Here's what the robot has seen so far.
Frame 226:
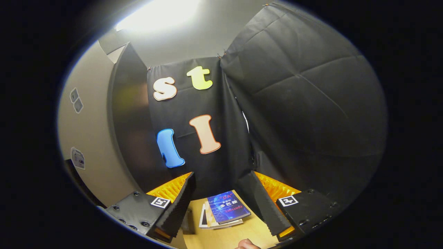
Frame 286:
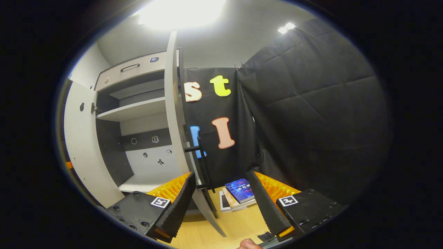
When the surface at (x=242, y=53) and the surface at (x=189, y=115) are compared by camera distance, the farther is the surface at (x=242, y=53).
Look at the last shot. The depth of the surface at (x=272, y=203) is 6.6 centimetres.
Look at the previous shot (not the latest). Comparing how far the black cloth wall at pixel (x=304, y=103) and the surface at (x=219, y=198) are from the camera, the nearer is the black cloth wall at pixel (x=304, y=103).
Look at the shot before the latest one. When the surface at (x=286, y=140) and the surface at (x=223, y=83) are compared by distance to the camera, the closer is the surface at (x=286, y=140).
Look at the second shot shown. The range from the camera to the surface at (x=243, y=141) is 105.9 centimetres.
